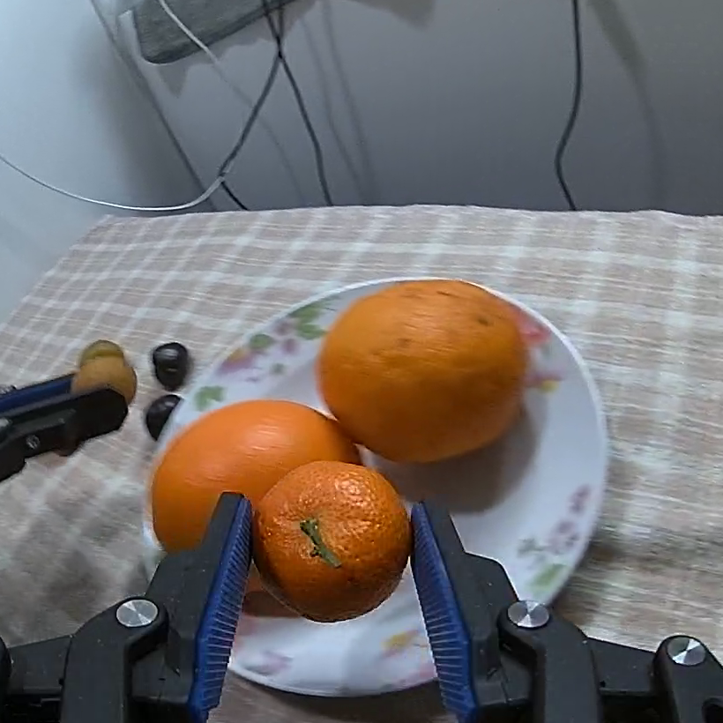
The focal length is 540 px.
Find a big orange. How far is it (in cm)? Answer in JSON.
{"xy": [240, 447], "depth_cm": 16.7}
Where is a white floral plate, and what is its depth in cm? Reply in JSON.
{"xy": [524, 499], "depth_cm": 17.3}
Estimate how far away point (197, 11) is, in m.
0.445
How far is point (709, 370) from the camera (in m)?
0.191
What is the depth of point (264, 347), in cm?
25.6
